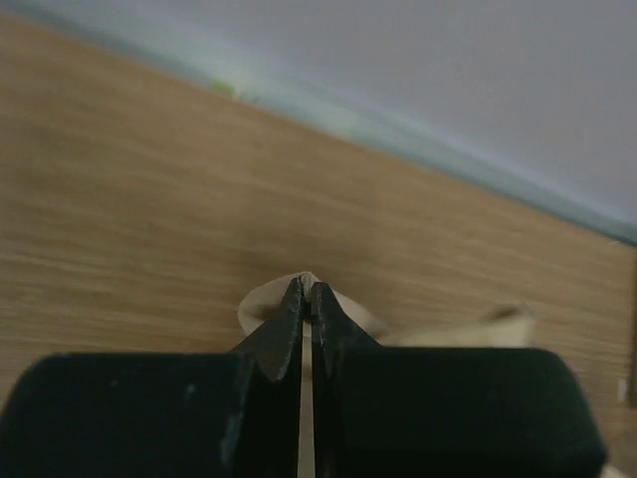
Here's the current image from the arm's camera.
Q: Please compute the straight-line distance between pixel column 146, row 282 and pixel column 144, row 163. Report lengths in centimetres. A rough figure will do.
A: 8
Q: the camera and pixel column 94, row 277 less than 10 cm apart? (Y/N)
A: N
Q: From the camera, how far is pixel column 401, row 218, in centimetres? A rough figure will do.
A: 37
